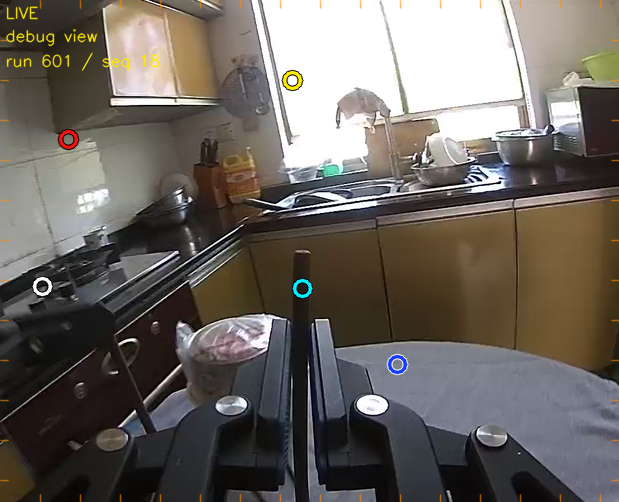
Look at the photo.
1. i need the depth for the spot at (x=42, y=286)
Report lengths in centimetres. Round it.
The distance from the camera to the spot at (x=42, y=286) comes out to 83 cm.
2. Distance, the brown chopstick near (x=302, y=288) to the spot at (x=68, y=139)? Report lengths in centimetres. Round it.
The segment joining the brown chopstick near (x=302, y=288) and the spot at (x=68, y=139) has a length of 144 cm.
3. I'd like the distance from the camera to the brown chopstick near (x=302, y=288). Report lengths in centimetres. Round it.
The brown chopstick near (x=302, y=288) is at a depth of 11 cm.
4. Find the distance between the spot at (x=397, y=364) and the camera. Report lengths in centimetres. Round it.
In this image, the depth of the spot at (x=397, y=364) is roughly 65 cm.
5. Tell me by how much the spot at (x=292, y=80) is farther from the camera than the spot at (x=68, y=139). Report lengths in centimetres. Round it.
The difference in camera distance, the spot at (x=292, y=80) minus the spot at (x=68, y=139), is 50 cm.
